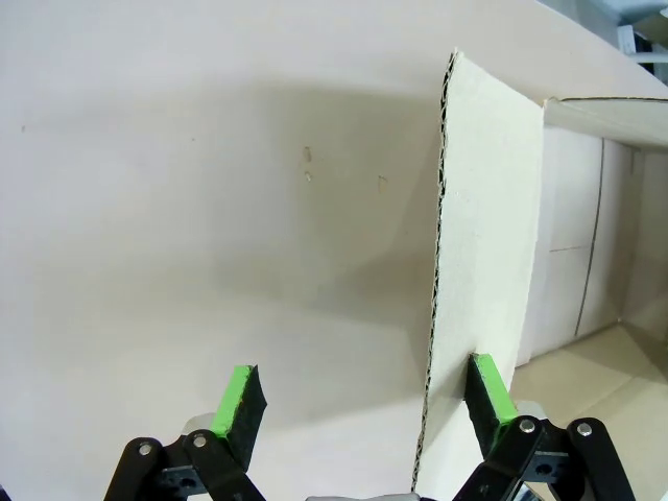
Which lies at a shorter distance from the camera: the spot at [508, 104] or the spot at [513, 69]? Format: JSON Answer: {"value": "spot at [508, 104]"}
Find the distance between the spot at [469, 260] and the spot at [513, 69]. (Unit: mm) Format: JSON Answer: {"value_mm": 246}
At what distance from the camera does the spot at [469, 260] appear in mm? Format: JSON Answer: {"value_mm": 130}
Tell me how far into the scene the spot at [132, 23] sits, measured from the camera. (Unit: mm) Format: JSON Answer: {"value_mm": 171}
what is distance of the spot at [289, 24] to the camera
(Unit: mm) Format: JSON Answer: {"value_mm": 206}
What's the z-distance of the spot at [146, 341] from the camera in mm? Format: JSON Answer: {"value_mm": 231}
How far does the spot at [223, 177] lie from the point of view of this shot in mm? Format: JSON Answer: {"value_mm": 222}
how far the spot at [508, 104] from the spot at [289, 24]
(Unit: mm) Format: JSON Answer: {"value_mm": 155}
